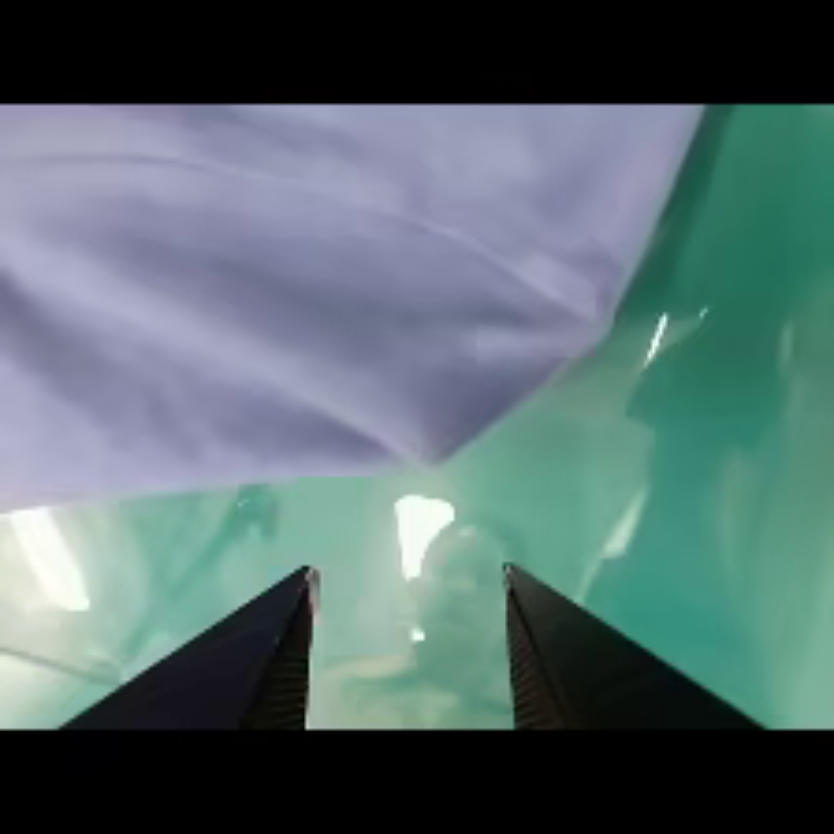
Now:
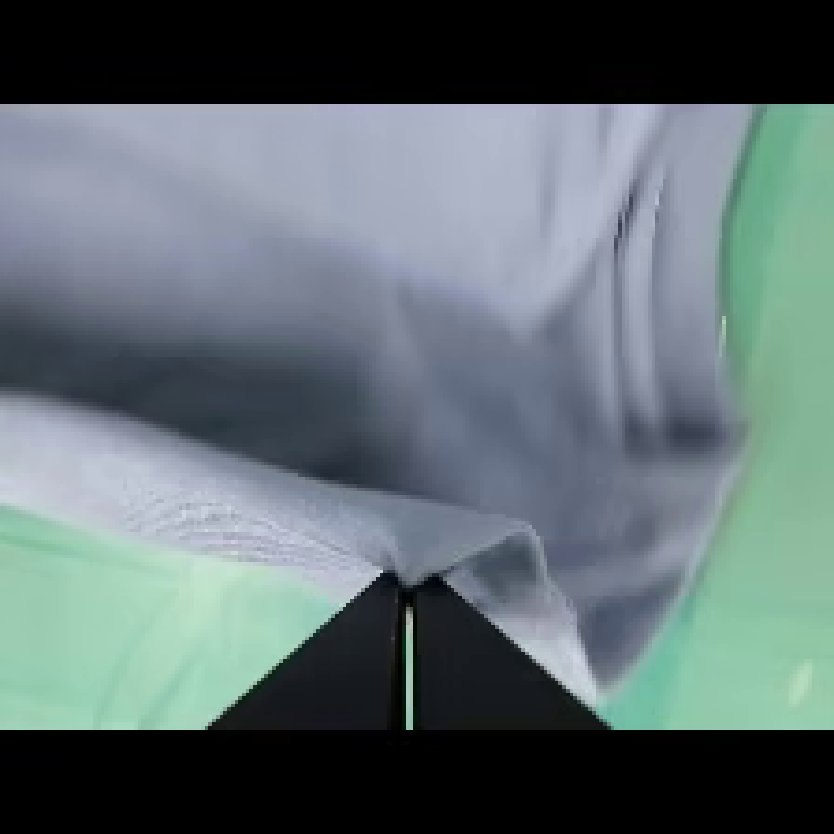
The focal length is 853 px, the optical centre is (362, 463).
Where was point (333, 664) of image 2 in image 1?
on the gripper
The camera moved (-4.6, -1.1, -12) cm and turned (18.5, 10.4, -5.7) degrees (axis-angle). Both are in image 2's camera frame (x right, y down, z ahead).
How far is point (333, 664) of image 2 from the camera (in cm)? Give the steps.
Match in image 1: it moves with the camera, so can't triangulate
Depth: about 12.1 cm
